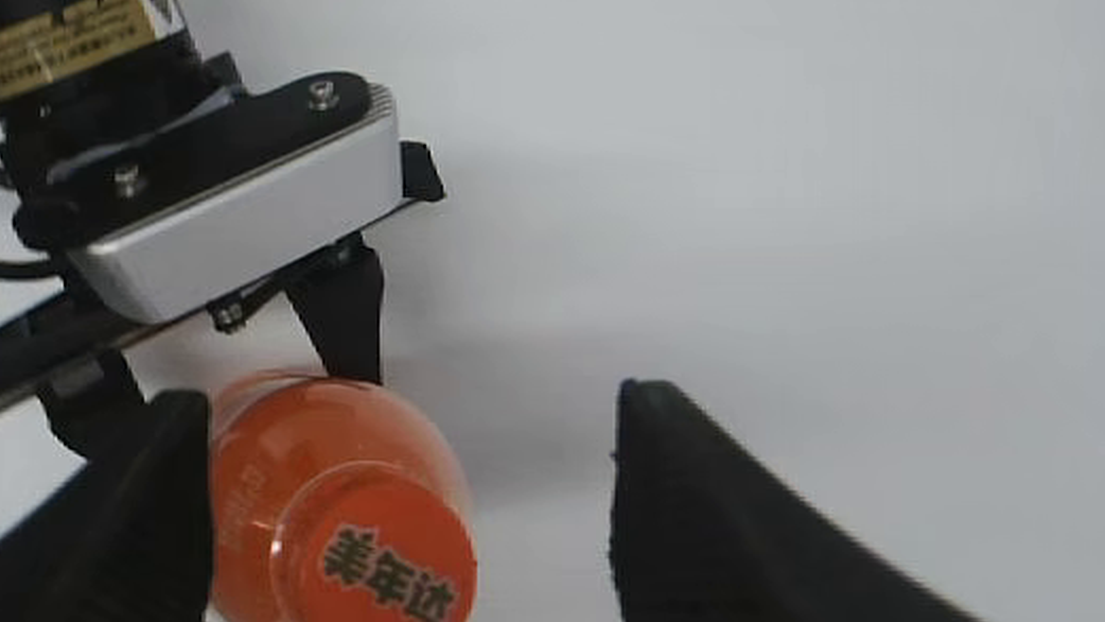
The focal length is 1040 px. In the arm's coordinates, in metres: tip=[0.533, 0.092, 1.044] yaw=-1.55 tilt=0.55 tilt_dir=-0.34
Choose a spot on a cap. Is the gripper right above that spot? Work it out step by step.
Cap: at (389, 569)
Where the gripper would land: (319, 409)
Offset right in the image ≈ 0.005 m
Offset up in the image ≈ -0.021 m
Image right, in the arm's axes = (cos(yaw), sin(yaw)) = (cos(-1.55), sin(-1.55)) = (0.021, -1.000)
Image up, in the arm's axes = (-sin(yaw), cos(yaw)) = (1.000, 0.021)
Move = offset right × image right + offset up × image up = 0.005 × (0.021, -1.000) + (-0.021) × (1.000, 0.021) = (-0.021, -0.005) m
New position = tip + move = (0.533, 0.092) + (-0.021, -0.005) = (0.512, 0.087) m
Distance to move = √((-0.021)² + (-0.005)²) = 0.022 m
Lined up (within 0.02 m)? 0.022 ≥ 0.02, so no
